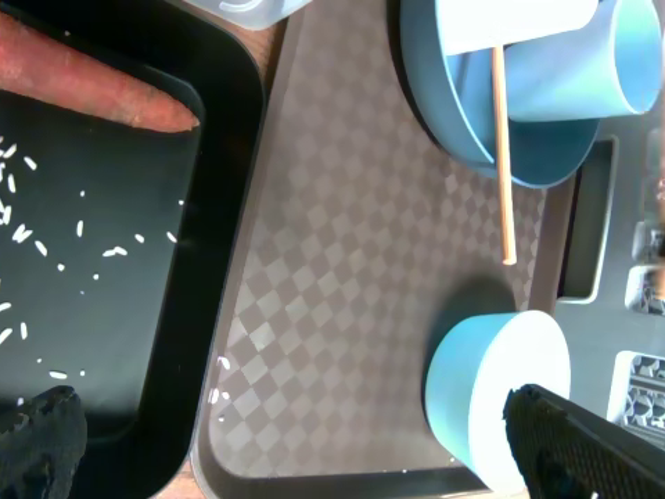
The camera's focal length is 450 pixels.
Give me the range from the camera to the surface at x=9, y=284. A rough figure will do.
159 mm.

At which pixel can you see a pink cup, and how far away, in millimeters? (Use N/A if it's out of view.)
N/A

Where in the image can you see a black tray? (Use N/A if it's out of view.)
x=144, y=167

